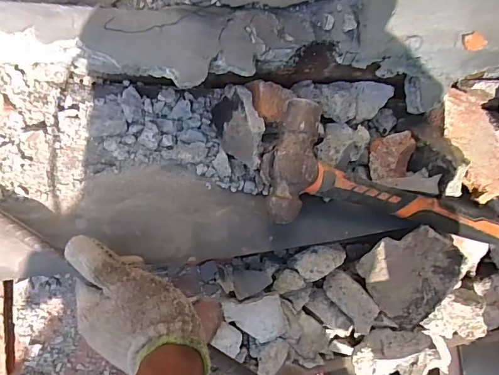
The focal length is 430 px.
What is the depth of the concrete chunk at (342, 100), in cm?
47.6
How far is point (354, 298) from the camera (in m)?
0.484
